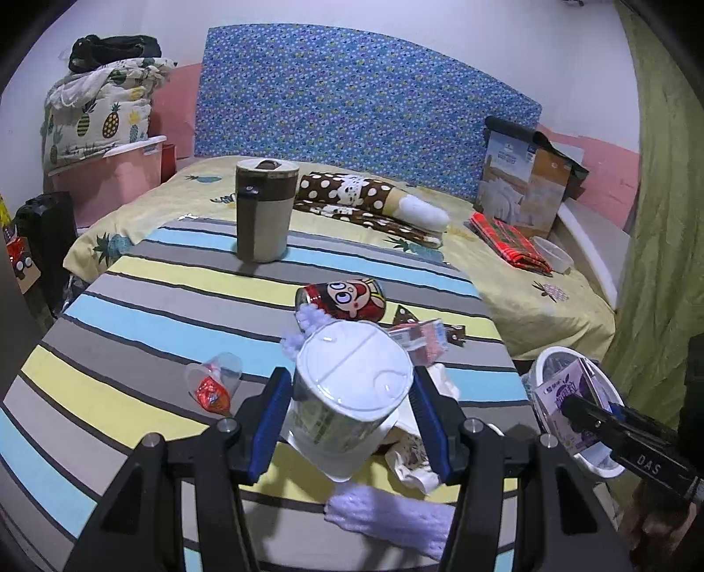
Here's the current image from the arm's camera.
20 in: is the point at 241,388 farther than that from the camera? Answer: No.
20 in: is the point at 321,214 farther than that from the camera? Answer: Yes.
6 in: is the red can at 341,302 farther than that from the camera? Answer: Yes.
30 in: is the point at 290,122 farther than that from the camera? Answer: Yes.
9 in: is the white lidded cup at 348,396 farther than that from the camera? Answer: No.
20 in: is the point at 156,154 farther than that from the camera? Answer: Yes.
